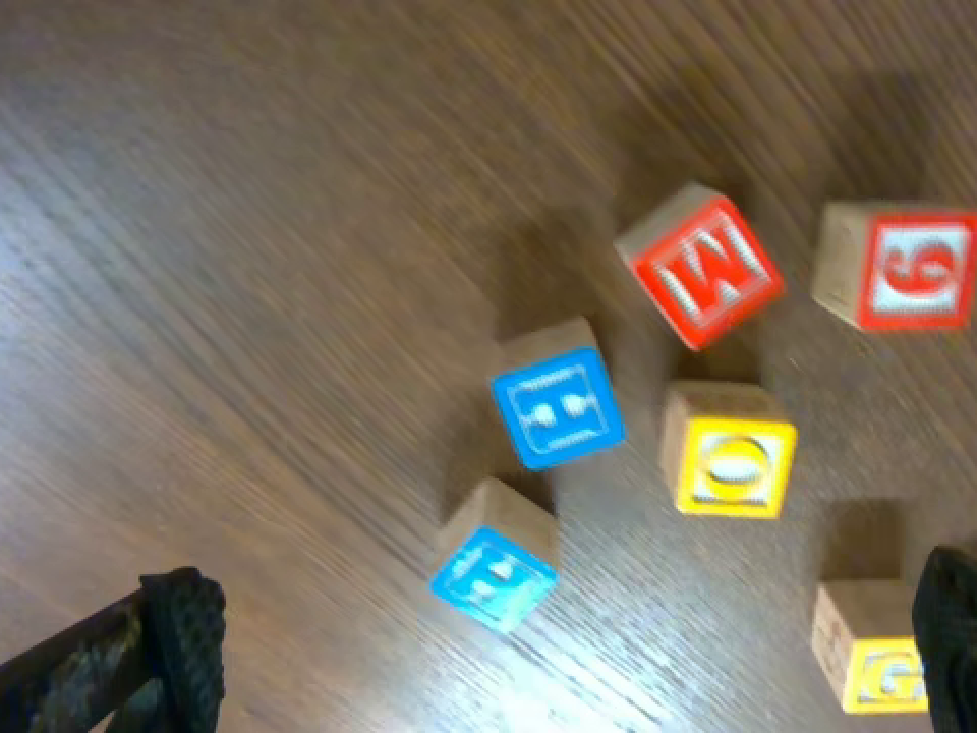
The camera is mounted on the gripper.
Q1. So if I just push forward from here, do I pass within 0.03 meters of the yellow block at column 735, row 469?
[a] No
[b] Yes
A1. [a]

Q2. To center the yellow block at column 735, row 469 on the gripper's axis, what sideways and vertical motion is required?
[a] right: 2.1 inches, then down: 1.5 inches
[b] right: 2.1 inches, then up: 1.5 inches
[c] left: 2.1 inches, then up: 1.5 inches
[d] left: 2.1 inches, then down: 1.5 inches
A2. [a]

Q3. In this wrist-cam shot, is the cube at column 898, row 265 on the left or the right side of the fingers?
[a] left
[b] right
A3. [b]

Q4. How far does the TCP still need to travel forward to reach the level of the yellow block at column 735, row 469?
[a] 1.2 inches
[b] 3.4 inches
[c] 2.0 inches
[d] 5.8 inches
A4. [b]

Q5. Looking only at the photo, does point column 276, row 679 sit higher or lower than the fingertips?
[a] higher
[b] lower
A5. [b]

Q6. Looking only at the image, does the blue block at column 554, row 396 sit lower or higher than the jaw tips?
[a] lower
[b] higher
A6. [b]

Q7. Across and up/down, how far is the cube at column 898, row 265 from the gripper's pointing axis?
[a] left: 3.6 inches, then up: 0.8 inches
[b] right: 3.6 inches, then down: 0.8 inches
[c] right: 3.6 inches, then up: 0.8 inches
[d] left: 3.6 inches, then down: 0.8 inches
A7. [c]

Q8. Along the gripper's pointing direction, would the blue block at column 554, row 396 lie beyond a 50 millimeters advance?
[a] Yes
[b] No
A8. [a]

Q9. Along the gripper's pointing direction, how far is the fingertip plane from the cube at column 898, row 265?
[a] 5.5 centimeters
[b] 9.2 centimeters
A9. [b]

